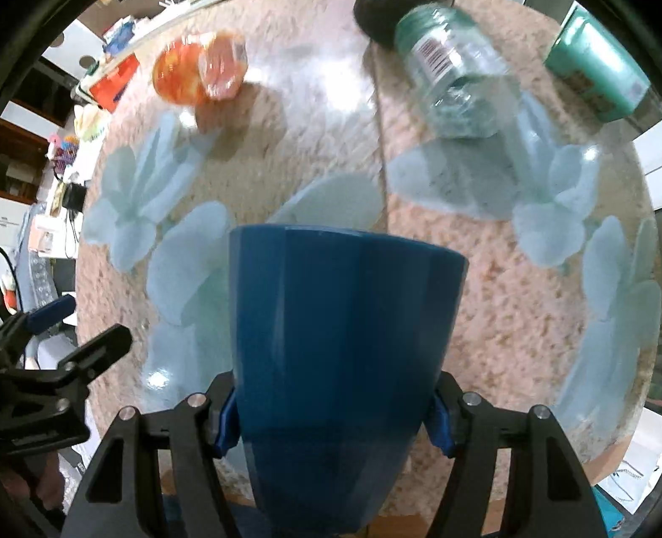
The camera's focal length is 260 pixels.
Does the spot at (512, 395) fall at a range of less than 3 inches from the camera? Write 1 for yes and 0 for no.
0
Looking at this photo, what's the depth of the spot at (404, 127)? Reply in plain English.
Looks like 5.6 inches.
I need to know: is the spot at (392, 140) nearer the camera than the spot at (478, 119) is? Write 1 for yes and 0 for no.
0
